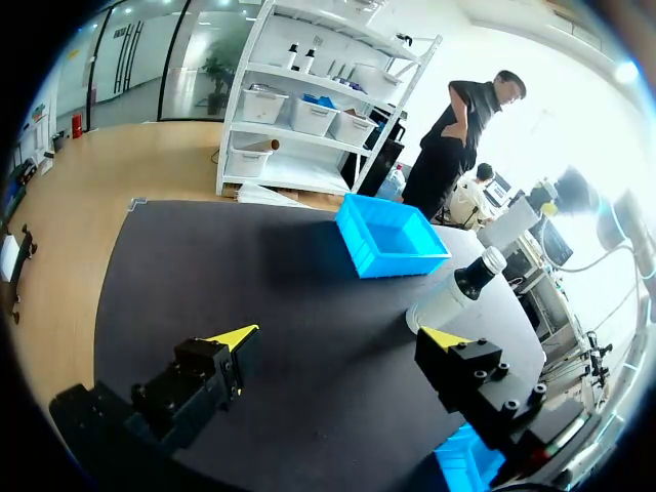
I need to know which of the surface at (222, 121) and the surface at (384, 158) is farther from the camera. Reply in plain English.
Probably the surface at (222, 121).
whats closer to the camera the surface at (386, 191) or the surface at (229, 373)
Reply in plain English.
That would be the surface at (229, 373).
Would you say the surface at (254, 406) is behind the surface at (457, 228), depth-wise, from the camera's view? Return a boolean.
false
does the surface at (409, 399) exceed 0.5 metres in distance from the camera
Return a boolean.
false
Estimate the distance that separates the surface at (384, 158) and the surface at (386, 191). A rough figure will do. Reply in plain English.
Best guess: 0.4 metres.
